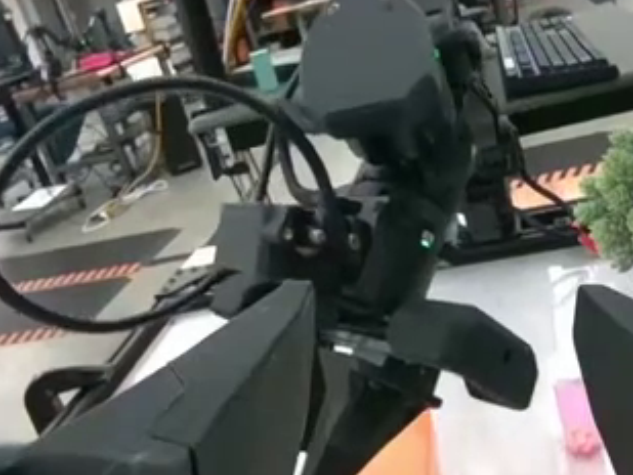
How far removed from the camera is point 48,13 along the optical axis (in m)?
4.69

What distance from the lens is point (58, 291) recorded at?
3237mm

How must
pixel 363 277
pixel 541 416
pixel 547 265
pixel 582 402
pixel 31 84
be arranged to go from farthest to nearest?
pixel 31 84, pixel 547 265, pixel 541 416, pixel 582 402, pixel 363 277

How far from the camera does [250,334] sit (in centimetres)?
8.7

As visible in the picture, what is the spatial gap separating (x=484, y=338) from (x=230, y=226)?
12.8cm

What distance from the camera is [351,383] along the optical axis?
0.29m

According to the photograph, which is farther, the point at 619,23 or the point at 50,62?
the point at 50,62

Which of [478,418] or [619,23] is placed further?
[619,23]

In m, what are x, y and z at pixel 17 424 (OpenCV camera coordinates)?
(-0.946, 0.595, 2.266)

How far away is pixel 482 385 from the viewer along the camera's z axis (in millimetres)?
261

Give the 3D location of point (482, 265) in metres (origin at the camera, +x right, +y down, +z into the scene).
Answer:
(0.164, 0.027, 0.642)

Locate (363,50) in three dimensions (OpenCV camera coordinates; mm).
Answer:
(21, -80, 279)

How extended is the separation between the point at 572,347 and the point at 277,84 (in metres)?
0.70

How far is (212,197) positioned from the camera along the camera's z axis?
150.58 inches

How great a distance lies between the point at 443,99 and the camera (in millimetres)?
286

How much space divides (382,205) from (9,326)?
305.9 centimetres

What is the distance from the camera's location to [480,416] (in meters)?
0.46

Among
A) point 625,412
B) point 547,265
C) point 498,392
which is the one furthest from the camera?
point 547,265

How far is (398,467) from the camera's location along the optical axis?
396 millimetres

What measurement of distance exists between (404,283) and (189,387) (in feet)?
0.81

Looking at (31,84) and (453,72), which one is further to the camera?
(31,84)

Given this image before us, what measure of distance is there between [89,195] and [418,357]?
4490 millimetres

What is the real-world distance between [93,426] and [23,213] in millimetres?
4417
